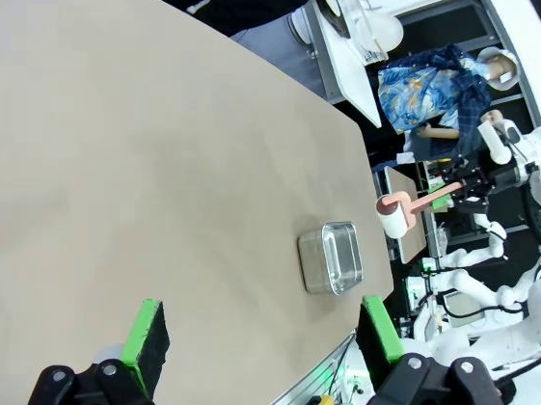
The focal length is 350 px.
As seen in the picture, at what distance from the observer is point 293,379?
0.502 metres

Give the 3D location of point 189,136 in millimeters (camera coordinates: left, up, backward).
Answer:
(103, 84, -432)

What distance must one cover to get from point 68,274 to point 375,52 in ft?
5.699

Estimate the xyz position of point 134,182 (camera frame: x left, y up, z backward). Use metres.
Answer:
(0.140, 0.021, -0.343)

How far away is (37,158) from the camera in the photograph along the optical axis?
252 millimetres

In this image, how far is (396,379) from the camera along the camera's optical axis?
9.1cm

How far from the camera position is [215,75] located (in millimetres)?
512

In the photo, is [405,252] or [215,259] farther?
[405,252]

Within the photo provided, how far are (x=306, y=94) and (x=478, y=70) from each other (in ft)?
4.632

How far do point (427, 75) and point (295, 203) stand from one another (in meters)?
1.571

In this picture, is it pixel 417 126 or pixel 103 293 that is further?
pixel 417 126

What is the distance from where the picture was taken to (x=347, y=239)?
2.286 feet

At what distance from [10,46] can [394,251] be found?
6.822 feet

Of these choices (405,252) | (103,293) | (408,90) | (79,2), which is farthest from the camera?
(405,252)

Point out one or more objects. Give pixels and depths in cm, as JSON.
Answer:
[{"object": "table", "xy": [144, 166], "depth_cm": 35.9}]

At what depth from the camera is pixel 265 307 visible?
1.594 feet

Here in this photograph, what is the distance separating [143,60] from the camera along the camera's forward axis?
38.7 centimetres

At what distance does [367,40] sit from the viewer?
5.030 ft
